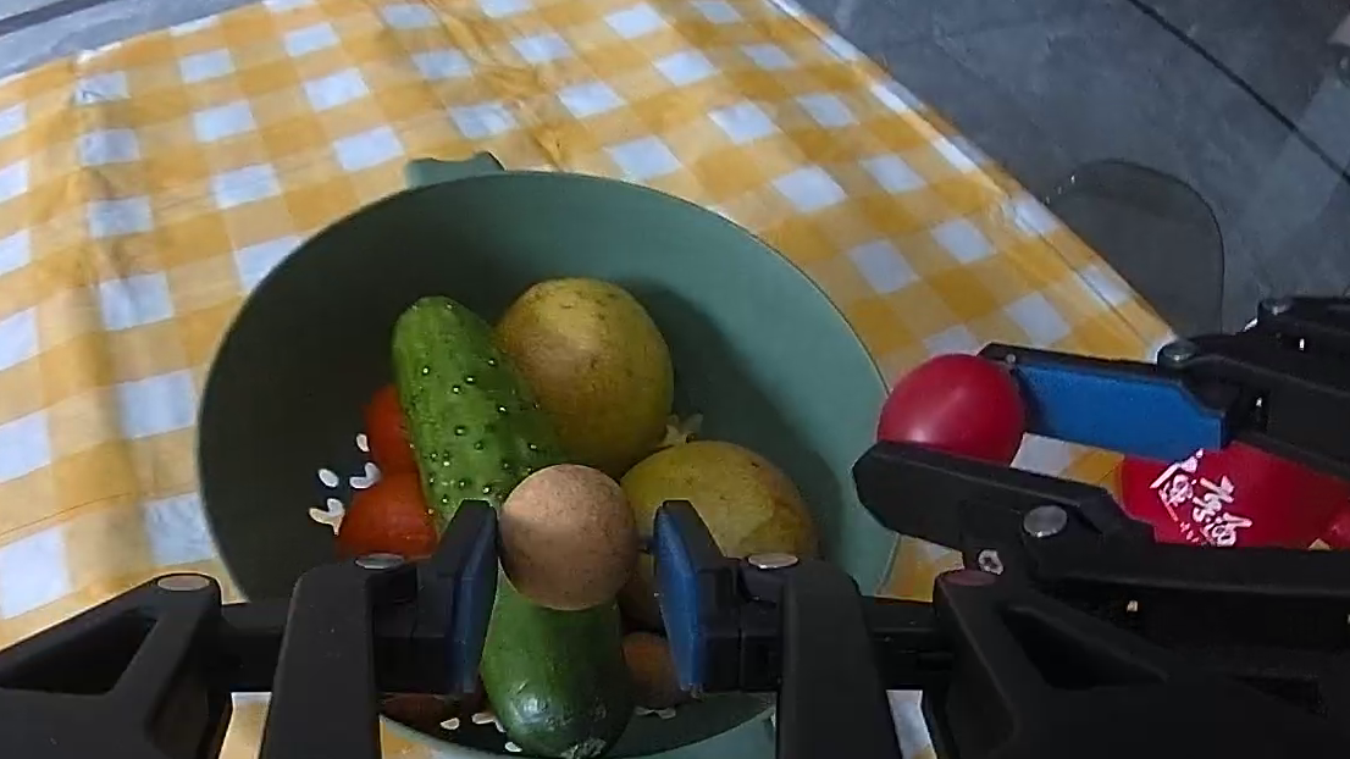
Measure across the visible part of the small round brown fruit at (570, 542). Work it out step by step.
Physical span ≈ 2.4 cm
Opposite edges: (561, 465), (579, 609)
Span in the image = √((579 - 561)² + (609 - 465)²) = 145 px
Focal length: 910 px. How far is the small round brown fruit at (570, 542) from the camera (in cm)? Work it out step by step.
Distance from the camera = focal length × physical span / span in the image = 910 × 2.4 / 145 = 15.1 cm
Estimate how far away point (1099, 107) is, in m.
1.38
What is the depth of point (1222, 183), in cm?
129.4
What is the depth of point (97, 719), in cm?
6.3
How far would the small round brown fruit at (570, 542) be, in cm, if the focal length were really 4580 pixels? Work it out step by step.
Distance from the camera = focal length × physical span / span in the image = 4580 × 2.4 / 145 = 75.8 cm
